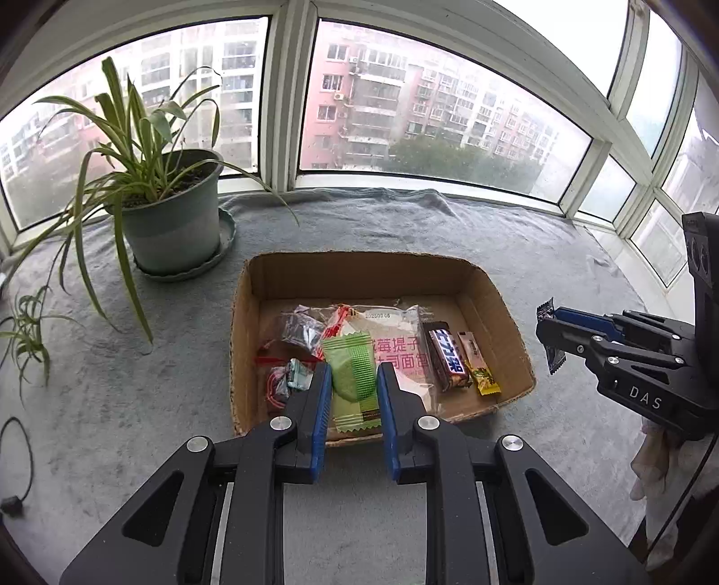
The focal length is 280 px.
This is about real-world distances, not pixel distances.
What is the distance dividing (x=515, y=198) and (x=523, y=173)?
0.247 feet

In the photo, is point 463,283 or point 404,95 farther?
point 404,95

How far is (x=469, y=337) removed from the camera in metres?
0.301

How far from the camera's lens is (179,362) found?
0.747 feet

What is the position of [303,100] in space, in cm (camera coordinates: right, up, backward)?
(-7.6, 29.4, -32.9)

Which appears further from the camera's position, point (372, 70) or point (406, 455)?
point (372, 70)

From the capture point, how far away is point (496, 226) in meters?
0.515

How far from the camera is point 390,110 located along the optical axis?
0.406 meters

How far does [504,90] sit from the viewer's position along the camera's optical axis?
1.278 ft

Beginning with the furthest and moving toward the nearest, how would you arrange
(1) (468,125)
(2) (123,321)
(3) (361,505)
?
(1) (468,125)
(2) (123,321)
(3) (361,505)

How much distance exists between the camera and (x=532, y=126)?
468 millimetres

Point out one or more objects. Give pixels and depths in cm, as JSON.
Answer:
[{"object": "bagged bread loaf", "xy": [399, 347], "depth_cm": 23.5}, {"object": "potted spider plant", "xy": [170, 215], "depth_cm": 22.0}, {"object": "chocolate bar", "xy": [445, 356], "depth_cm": 25.5}, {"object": "open cardboard box", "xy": [359, 275], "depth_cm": 29.1}, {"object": "small yellow-ended bar", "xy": [476, 365], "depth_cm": 27.4}, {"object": "green snack packet", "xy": [350, 368], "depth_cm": 12.8}]

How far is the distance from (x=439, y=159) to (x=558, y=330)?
0.487 m

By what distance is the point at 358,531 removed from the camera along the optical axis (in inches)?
6.46

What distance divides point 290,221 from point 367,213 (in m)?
0.131

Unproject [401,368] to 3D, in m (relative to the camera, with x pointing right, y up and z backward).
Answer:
(0.040, -0.058, -0.226)

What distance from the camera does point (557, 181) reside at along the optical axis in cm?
63.1

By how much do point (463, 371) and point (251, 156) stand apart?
0.451 metres
